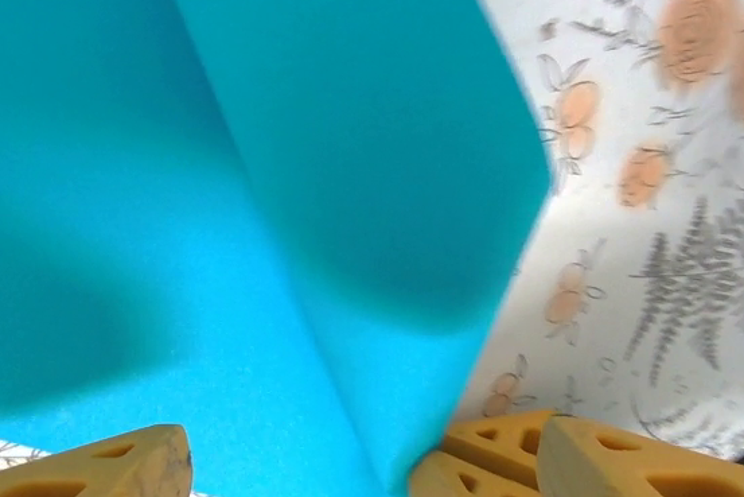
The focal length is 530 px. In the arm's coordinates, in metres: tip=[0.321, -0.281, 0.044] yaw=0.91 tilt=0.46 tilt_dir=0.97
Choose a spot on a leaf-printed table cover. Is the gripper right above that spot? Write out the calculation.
Leaf-printed table cover: pixel (643, 315)
Spot straight below the gripper: (297, 351)
Offset right in the picture ≈ 0.126 m
Offset up in the picture ≈ -0.028 m, ignoring height (the point only appears above the landing spot because of the viewpoint)
Picture right, in the arm's axes = (cos(yaw), sin(yaw)) = (cos(0.91), sin(0.91)) = (0.614, 0.790)
Picture up, in the arm's axes = (-sin(yaw), cos(yaw)) = (-0.790, 0.614)
Move = offset right · picture right + offset up · picture up = 0.126 · (0.614, 0.790) + (-0.028) · (-0.790, 0.614) = (0.099, 0.082) m
New position = tip + move = (0.321, -0.281) + (0.099, 0.082) = (0.420, -0.199) m
Length of the move = √(0.099² + 0.082²) = 0.129 m
Lined up (within 0.02 m)? 0.129 ≥ 0.02, so no
